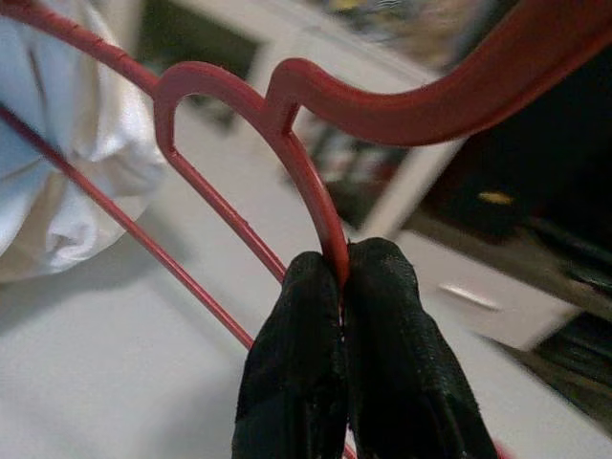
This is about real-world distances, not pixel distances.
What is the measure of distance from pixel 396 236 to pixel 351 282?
954mm

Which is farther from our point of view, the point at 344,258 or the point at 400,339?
the point at 344,258

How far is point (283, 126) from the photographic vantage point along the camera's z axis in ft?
0.260

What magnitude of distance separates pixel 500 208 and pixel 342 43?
57.8 centimetres

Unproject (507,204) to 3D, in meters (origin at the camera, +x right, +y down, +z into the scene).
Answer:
(0.523, -0.063, 0.979)

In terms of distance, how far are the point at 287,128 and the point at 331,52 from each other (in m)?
0.780

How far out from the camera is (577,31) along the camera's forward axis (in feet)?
0.157

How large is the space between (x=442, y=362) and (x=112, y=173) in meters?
0.253

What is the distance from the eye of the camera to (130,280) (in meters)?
0.303

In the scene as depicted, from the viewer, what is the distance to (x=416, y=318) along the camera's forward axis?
67mm

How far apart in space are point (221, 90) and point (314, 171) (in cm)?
2.9

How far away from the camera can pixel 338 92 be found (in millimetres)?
65

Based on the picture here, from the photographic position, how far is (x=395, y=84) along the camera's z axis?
0.803 meters

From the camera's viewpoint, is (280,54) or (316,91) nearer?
(316,91)

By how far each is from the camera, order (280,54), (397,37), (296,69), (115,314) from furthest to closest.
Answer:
(397,37), (280,54), (115,314), (296,69)

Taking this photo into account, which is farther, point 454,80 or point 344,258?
point 344,258

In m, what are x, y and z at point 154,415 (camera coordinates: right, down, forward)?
(-0.092, 0.116, 0.240)

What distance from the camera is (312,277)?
0.078 m

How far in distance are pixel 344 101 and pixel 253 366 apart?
0.155ft

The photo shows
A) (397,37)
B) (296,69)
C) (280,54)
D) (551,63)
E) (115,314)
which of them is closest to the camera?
(551,63)

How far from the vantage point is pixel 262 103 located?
8.1 cm

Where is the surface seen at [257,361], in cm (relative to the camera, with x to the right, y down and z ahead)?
(-0.8, 2.3, 6.6)

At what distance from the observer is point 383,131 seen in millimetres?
61
